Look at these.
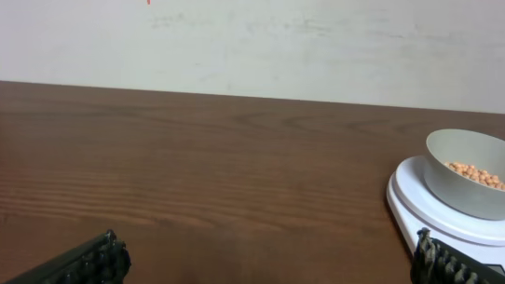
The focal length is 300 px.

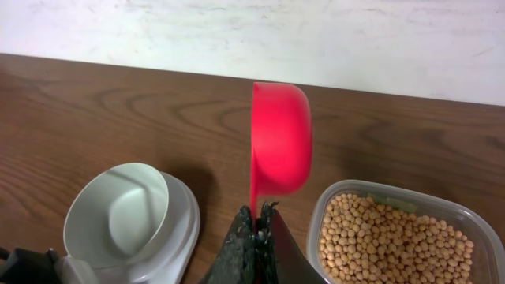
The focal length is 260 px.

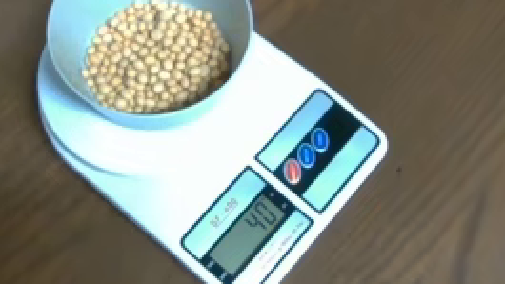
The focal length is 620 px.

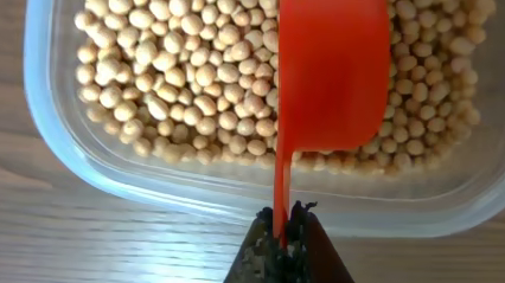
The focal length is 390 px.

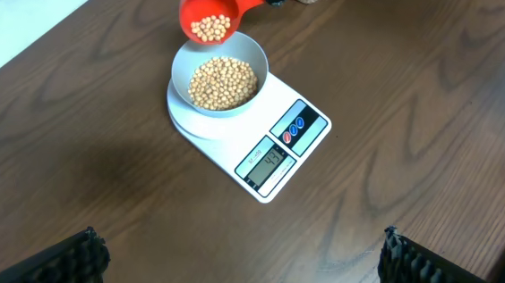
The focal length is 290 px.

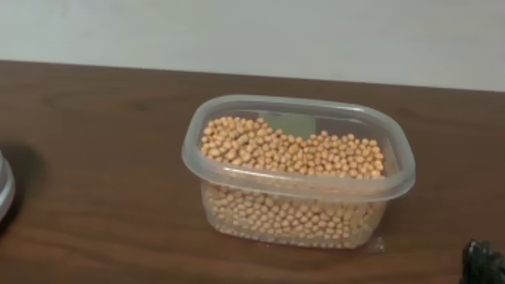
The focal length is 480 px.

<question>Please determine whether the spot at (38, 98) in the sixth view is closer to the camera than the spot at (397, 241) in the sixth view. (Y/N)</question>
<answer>N</answer>
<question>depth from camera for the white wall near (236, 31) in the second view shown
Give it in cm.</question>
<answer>43.1 centimeters</answer>
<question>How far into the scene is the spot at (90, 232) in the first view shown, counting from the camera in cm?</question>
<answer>31.0 centimeters</answer>
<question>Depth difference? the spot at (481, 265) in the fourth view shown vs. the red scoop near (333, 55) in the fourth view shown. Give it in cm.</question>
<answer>9.0 centimeters</answer>
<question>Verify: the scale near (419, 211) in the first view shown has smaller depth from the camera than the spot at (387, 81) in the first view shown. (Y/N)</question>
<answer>Y</answer>
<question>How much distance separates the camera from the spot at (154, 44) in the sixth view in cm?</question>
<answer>60.9 centimeters</answer>
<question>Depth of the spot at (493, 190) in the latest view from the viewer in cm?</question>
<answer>44.1 centimeters</answer>
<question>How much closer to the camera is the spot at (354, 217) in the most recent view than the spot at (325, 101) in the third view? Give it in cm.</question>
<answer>9.5 centimeters</answer>
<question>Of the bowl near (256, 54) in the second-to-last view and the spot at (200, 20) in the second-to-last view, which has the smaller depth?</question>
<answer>the spot at (200, 20) in the second-to-last view</answer>
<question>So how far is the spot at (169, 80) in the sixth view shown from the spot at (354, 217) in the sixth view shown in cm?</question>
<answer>34.6 centimeters</answer>
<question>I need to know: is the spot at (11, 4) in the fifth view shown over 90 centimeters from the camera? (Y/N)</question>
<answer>N</answer>
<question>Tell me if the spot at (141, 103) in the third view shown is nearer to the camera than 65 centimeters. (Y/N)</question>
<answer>Y</answer>
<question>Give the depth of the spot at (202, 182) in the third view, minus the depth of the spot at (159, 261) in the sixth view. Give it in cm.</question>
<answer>5.9 centimeters</answer>
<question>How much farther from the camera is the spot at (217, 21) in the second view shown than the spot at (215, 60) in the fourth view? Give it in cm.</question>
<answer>28.9 centimeters</answer>
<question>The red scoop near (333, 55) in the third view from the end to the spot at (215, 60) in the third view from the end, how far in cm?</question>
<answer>5.2 centimeters</answer>
